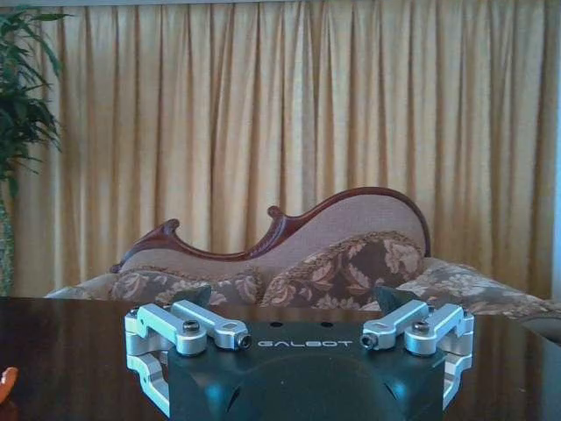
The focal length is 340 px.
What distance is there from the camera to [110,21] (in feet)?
7.890

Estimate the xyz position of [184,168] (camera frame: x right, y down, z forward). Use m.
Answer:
(-0.651, -0.310, 2.426)

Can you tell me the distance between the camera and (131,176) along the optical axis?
2440 millimetres

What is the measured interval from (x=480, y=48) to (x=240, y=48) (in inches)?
63.98

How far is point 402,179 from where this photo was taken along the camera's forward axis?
7.697 ft

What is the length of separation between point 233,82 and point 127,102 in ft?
2.517

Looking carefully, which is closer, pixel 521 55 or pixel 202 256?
pixel 202 256

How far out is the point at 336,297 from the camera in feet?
4.955

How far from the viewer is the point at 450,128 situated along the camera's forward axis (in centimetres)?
230.6

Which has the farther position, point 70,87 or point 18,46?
point 70,87

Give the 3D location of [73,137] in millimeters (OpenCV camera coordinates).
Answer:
(-1459, -541, 2442)

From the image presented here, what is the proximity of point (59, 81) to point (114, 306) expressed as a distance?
2.430m

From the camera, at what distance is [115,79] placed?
2.414m

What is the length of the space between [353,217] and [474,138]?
1207 mm

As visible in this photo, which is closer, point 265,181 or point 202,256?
point 202,256

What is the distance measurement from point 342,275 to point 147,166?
1618 millimetres

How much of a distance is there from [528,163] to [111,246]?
9.667 ft

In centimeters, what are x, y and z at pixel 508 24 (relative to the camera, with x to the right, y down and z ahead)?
(155.3, -126.2, 227.6)

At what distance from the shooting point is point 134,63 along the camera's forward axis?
7.880 ft

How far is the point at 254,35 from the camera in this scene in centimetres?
235.1

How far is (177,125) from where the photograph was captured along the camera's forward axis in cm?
241.3
